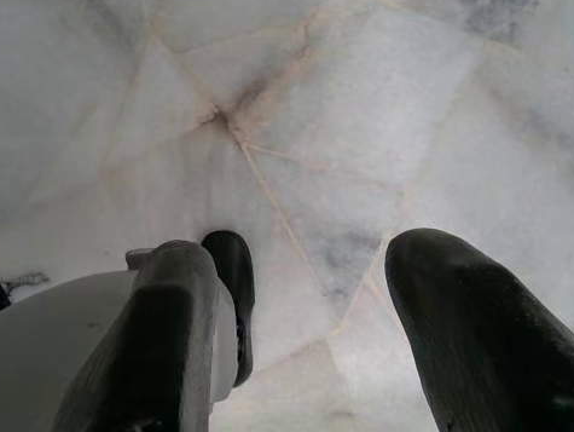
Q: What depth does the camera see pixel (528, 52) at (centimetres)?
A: 68.8 centimetres
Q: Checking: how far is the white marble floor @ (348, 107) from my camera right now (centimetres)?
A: 65.4 centimetres
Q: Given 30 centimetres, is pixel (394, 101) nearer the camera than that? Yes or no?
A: no
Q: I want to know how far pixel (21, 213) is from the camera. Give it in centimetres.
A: 60.5 centimetres
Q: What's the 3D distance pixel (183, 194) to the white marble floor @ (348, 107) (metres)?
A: 0.246 metres
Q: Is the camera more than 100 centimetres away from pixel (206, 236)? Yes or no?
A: no
